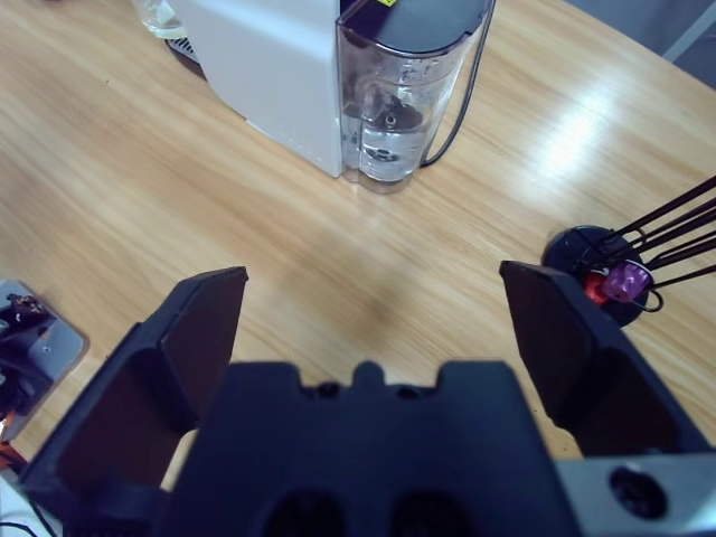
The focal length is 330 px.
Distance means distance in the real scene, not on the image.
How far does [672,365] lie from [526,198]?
0.735 ft

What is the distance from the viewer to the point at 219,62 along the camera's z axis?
30.4 cm

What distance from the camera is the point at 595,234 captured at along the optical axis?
13.73 inches

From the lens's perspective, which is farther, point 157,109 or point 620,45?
point 620,45

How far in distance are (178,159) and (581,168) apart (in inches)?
17.80

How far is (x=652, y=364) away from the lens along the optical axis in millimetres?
328

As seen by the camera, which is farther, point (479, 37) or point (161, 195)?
point (479, 37)

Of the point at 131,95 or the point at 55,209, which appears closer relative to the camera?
the point at 55,209

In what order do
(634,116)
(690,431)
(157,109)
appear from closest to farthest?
(690,431) < (157,109) < (634,116)

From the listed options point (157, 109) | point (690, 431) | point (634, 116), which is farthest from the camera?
point (634, 116)

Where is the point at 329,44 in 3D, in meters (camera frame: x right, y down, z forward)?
(-0.025, -0.155, 0.213)

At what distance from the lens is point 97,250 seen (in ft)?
1.07

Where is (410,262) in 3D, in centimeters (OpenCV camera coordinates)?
(4.4, -2.3, 34.2)

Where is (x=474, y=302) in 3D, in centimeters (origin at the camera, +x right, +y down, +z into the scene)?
(10.8, 1.8, 33.4)

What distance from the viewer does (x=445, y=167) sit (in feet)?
1.22

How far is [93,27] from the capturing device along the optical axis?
40.2 centimetres

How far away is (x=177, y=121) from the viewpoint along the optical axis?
14.59 inches

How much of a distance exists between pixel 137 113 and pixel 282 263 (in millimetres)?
248

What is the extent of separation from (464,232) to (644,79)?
34.6 centimetres

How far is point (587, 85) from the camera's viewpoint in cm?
41.6

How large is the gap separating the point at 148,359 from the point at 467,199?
1.148 feet

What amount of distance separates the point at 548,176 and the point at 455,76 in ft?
0.65

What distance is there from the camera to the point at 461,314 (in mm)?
330
